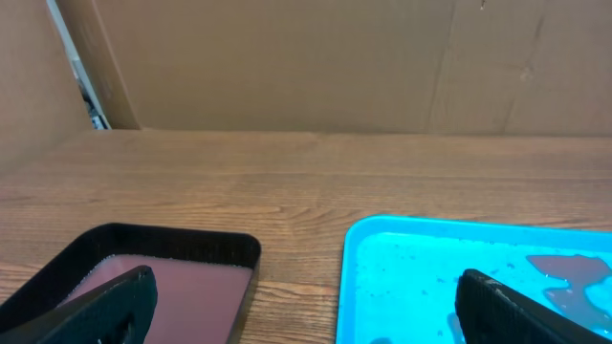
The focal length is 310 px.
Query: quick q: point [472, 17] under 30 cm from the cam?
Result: Nope
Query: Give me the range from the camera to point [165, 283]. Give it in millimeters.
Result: Approx. 298 mm
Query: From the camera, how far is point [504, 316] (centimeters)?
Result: Approx. 7.2 cm
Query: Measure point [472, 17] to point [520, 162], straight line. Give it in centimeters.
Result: Approx. 24.4 cm
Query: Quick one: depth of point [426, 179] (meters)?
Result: Approx. 0.460 m
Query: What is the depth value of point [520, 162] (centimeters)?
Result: Approx. 49.2 cm
